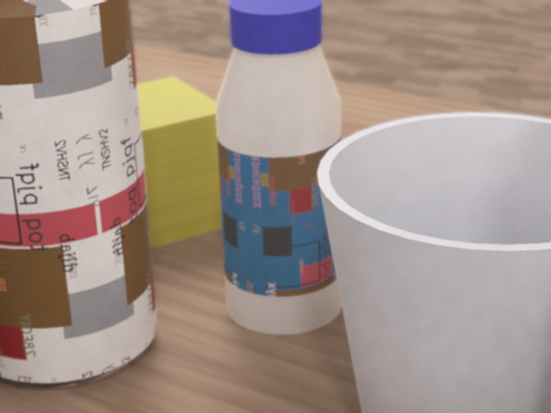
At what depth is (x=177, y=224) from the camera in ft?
1.510

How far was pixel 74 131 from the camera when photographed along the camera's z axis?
33.0 centimetres

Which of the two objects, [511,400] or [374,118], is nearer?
[511,400]

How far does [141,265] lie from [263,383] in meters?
0.055

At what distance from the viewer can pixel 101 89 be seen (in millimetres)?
332

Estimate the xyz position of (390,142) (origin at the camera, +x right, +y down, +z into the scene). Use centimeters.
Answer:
(3.4, -1.9, 33.7)

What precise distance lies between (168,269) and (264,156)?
92mm

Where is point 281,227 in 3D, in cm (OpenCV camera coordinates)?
(0.2, 0.7, 37.8)

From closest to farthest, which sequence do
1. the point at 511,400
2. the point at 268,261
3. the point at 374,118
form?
the point at 511,400 < the point at 268,261 < the point at 374,118

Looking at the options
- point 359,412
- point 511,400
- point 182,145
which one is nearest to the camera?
point 511,400

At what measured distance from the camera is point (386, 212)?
341mm

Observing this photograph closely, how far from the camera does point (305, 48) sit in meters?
0.361

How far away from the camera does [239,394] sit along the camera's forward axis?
14.31 inches

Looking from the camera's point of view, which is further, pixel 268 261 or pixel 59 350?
pixel 268 261

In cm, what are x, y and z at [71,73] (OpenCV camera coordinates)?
(-5.8, -3.8, 32.4)

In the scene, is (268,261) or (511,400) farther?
(268,261)

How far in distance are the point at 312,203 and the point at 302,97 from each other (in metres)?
0.037

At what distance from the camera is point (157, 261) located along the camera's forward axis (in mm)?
447

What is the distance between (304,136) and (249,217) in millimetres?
35

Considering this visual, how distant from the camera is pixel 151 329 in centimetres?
38.2

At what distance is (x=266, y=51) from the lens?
1.177 ft

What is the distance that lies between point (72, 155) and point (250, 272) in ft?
0.276

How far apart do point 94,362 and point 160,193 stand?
0.342 ft
